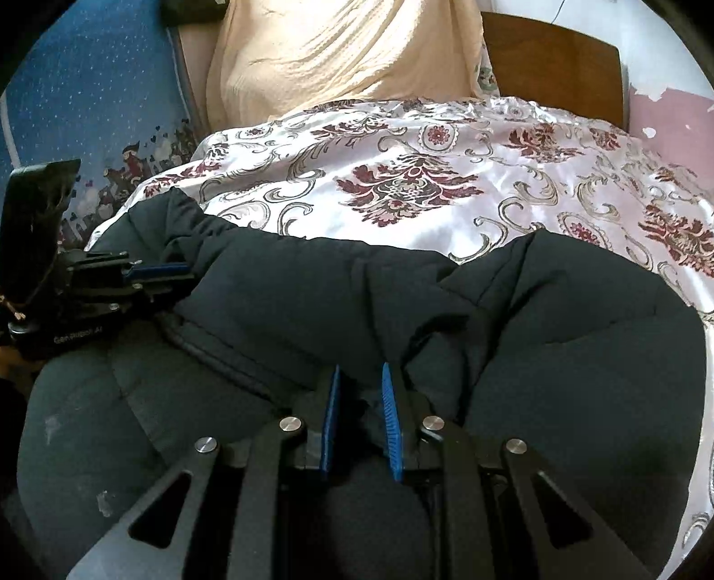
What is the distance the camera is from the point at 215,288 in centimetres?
13.4

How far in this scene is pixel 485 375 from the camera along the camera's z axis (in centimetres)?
9.7

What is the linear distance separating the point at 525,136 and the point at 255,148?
493 millimetres

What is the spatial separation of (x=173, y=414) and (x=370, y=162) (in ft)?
1.15

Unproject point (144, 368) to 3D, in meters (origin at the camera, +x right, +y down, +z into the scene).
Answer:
(-0.105, 0.037, 0.103)

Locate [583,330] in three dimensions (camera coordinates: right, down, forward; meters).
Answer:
(0.096, 0.016, 0.088)

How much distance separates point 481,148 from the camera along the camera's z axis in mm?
372

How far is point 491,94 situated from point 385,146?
39.67 inches

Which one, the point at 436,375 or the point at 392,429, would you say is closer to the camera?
the point at 392,429

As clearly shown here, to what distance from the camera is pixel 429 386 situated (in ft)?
0.30

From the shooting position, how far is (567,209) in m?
0.23

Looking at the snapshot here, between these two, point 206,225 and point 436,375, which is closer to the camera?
point 436,375

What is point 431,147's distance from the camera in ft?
1.21

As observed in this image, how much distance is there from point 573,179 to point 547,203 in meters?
0.11

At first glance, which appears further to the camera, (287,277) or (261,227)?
(261,227)

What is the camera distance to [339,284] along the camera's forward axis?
11.9 centimetres

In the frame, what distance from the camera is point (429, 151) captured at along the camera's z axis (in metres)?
0.36

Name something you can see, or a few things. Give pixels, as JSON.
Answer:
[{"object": "blue patterned carpet", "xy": [87, 108]}]
